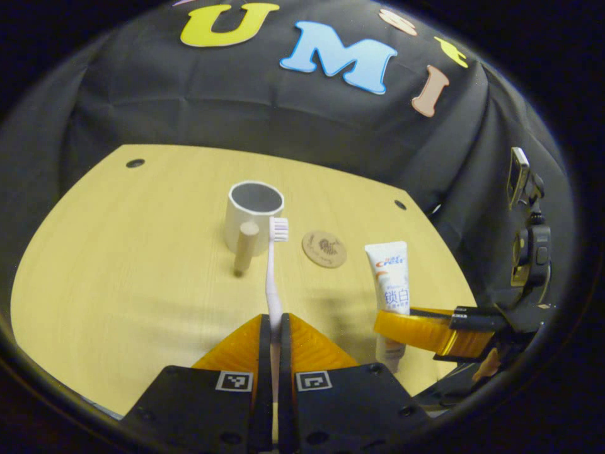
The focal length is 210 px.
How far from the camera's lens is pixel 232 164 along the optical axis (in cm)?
53.8

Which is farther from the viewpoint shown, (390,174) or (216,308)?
(390,174)

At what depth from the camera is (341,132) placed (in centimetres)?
66.6

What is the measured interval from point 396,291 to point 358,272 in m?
0.198

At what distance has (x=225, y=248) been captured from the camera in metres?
0.320

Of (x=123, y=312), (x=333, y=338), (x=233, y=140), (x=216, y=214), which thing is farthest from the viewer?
(x=233, y=140)

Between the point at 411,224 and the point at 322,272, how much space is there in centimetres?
45.8

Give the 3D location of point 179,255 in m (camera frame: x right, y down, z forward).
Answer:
(-0.193, 0.051, 0.274)

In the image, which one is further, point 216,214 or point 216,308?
point 216,214

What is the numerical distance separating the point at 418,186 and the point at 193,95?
0.965 meters

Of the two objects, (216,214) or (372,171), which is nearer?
(216,214)

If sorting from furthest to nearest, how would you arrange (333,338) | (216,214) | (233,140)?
(233,140) → (216,214) → (333,338)

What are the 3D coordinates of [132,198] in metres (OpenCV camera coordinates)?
(-0.353, -0.072, 0.311)

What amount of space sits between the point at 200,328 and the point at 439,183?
996mm

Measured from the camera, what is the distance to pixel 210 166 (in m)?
0.493

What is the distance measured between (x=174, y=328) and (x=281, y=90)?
0.719 m

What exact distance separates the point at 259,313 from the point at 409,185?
0.863 metres

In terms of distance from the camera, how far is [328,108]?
0.581 metres

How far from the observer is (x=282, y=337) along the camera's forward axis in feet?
0.345

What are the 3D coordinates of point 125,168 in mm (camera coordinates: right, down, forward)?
(-478, -196, 373)

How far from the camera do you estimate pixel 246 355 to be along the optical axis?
8.2cm

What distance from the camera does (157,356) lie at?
15.2 centimetres

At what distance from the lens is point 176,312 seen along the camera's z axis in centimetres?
20.9
